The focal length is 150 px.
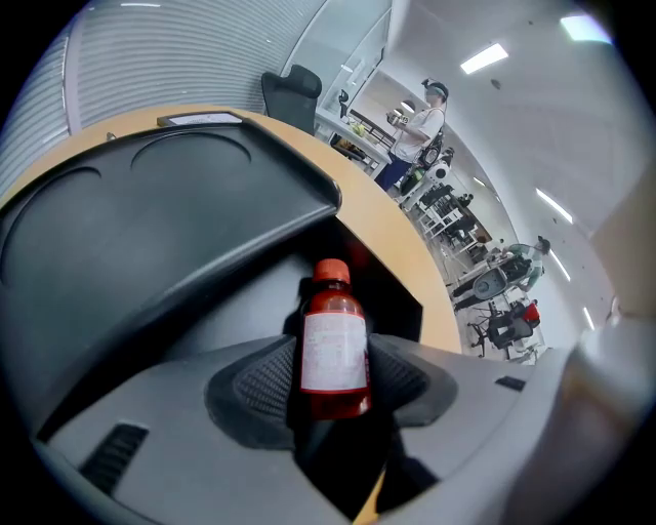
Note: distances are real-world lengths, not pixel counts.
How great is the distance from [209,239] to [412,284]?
281mm

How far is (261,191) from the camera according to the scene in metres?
0.089

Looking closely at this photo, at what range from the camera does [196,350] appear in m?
0.070

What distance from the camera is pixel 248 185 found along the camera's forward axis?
8.7cm

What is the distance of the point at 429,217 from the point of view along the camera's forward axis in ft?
10.841

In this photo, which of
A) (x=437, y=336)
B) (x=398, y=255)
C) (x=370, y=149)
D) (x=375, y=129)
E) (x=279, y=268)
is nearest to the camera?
(x=279, y=268)

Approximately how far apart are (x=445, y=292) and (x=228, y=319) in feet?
1.338

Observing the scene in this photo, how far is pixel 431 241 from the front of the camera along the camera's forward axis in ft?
9.540

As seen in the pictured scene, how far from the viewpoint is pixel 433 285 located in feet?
0.962

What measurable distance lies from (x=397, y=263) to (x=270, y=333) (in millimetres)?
235

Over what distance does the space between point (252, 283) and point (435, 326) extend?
0.920 ft

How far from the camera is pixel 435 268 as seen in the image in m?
0.348

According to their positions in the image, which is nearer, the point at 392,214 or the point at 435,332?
the point at 435,332

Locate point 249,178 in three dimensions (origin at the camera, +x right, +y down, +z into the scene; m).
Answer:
(-0.054, -0.056, 0.090)

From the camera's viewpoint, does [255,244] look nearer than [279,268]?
Yes

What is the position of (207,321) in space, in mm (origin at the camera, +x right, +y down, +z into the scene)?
(-79, 39, 82)

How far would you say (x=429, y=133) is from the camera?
3.223 feet

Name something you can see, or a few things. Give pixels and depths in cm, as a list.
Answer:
- flat black box [395,298]: 13.7 cm
- orange-red cap [331,271]: 10.0 cm
